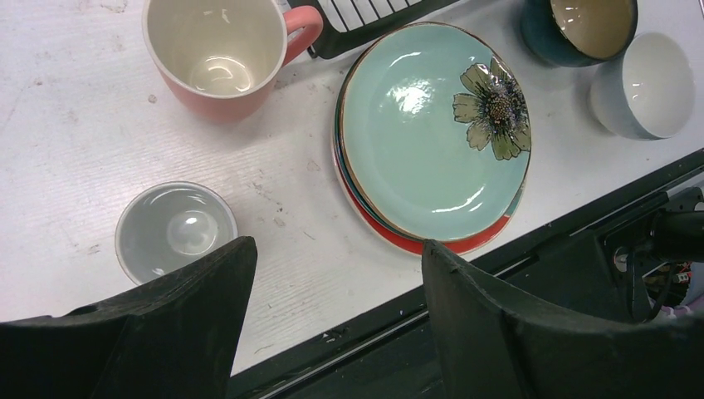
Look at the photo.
Input: Should a centred tool travel towards or away from the left side of the frame to grab the pink mug? Return JSON.
Output: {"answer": "towards"}
Input: Would the pink mug have to move rightward in the picture to reach its centre? Return JSON.
Output: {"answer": "yes"}
